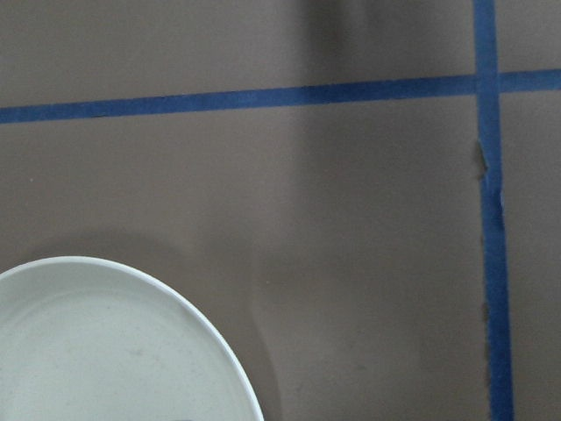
- What depth would a depth sensor at the camera report for the spot at pixel (529,402) (centimetres)? Number only.
= 18.5
- What depth would a depth sensor at the camera report for the spot at pixel (273,101) (centimetres)? Number only.
= 21.8
- What depth would a depth sensor at the camera report for the spot at pixel (258,113) (centimetres)? Number only.
= 21.9
- What depth would a depth sensor at the camera report for the spot at pixel (59,323) (centimetres)? Number only.
= 22.4
- What depth would a depth sensor at the camera report for the spot at pixel (333,208) (centimetres)? Number only.
= 20.8
- What depth would a depth sensor at the camera report for the spot at pixel (171,210) (centimetres)? Number only.
= 22.5
- distance camera the spot at pixel (62,367)
(in centimetres) Number only.
= 22.4
